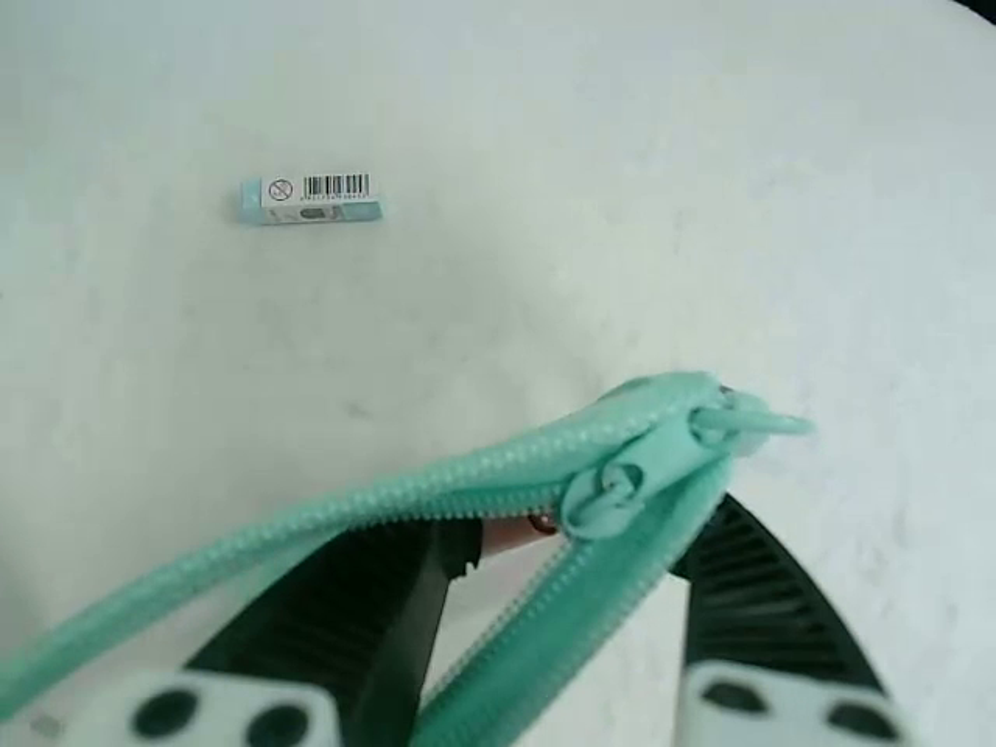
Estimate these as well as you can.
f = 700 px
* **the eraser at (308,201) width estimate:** 2.0 cm
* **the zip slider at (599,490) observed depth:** 10.3 cm
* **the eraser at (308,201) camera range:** 29.0 cm
